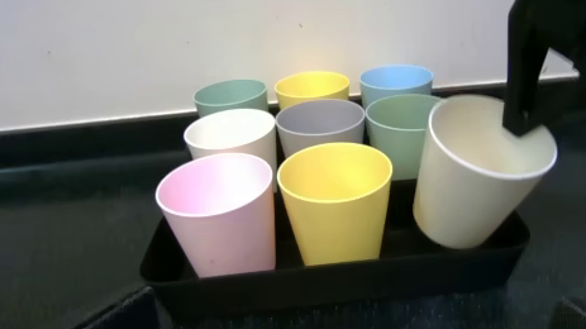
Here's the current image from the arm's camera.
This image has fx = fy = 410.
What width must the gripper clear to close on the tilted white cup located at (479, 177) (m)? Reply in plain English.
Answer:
To grasp the tilted white cup located at (479, 177), the gripper must open about 0.07m.
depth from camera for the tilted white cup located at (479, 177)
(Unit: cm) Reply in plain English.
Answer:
The tilted white cup located at (479, 177) lies at roughly 23cm from the camera.
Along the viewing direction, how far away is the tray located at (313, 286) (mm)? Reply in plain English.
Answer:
Along the camera's viewing axis, the tray located at (313, 286) is 270mm out.
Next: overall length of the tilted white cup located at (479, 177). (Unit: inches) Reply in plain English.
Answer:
Physically, the tilted white cup located at (479, 177) is about 4in in length.
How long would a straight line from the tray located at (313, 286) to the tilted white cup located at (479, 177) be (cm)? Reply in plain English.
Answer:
distance from the tray located at (313, 286) to the tilted white cup located at (479, 177) is roughly 12cm
